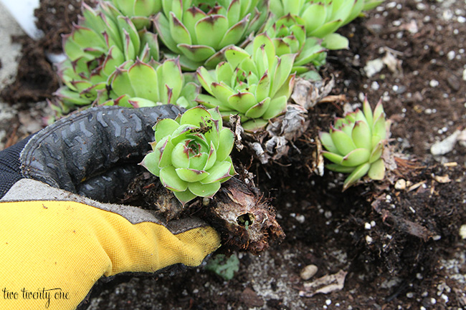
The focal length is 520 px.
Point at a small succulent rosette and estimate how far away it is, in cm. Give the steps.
Pixel: (191, 154)
Edges: (178, 199), (206, 109)
Size in pixels = sqrt((206 - 178)**2 + (199 - 109)**2) = 94 px
Actual size ~ 4.8 cm
Distance = focal length * actual size / size in pixels = 520 * 4.8 / 94 = 26.6 cm
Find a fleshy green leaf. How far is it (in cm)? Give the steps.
Pixel: (204, 189)
Edges: (189, 189), (219, 188)
Size in pixels = sqrt((219 - 189)**2 + (189 - 188)**2) = 30 px
Actual size ~ 1.5 cm
Distance = focal length * actual size / size in pixels = 520 * 1.5 / 30 = 26.0 cm
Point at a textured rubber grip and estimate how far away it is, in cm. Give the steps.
Pixel: (91, 144)
Edges: (22, 172), (180, 112)
Size in pixels = sqrt((180 - 22)**2 + (172 - 112)**2) = 169 px
Actual size ~ 9.4 cm
Distance = focal length * actual size / size in pixels = 520 * 9.4 / 169 = 28.9 cm
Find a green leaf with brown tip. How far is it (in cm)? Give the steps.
Pixel: (165, 32)
Edges: (157, 14), (175, 52)
Size in pixels = sqrt((175 - 157)**2 + (52 - 14)**2) = 42 px
Actual size ~ 2.7 cm
Distance = focal length * actual size / size in pixels = 520 * 2.7 / 42 = 33.4 cm
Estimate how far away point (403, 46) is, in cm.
42.5
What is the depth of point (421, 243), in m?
0.319
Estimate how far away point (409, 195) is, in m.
0.330
